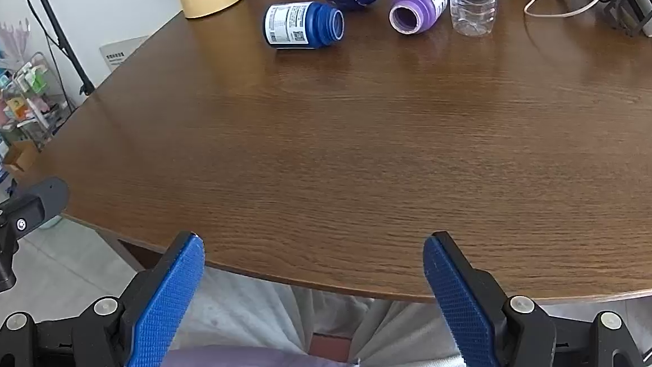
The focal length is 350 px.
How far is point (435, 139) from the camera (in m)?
0.295
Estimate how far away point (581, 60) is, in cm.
33.3
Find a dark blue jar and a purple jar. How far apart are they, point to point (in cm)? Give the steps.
Dark blue jar: at (311, 25), depth ≈ 41.7 cm
Purple jar: at (418, 5), depth ≈ 39.7 cm
Gap in the image plane ≈ 13.6 cm
Depth gap = 41.7 - 39.7 = 2.0 cm
Straight-line distance = √(gap in the image plane² + depth gap²) = √(13.6² + 2.0²) = 13.7 cm
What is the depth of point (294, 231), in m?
0.257
